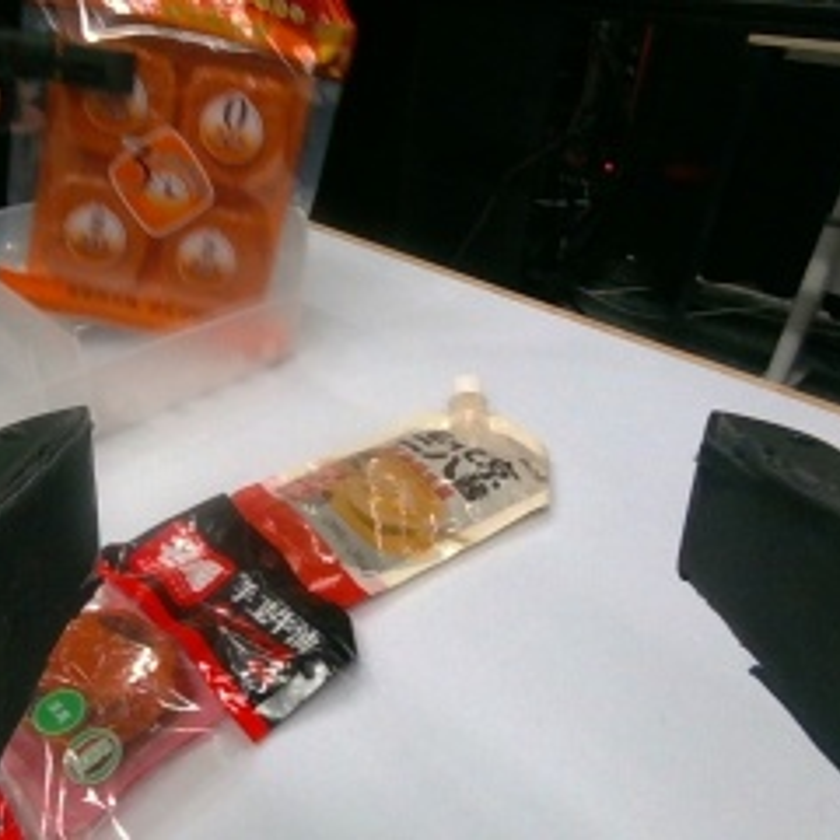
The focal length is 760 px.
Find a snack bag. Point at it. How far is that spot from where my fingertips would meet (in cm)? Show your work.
Where the fingertips would meet: pixel (373, 463), depth ~ 11.2 cm
Snack bag: pixel (176, 162), depth ~ 44.9 cm
Forward = object depth - fingertip depth = 44.9 - 11.2 = 33.7 cm
Right of the fingertips ~ -8.9 cm
Down from the fingertips ~ -15.8 cm
Total distance = sqrt(forward**2 + right**2 + down**2) = sqrt(33.7**2 + (-8.9)**2 + (-15.8)**2) = 38.3 cm
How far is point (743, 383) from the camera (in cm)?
48.8
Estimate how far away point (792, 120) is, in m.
1.66
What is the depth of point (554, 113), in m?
1.62
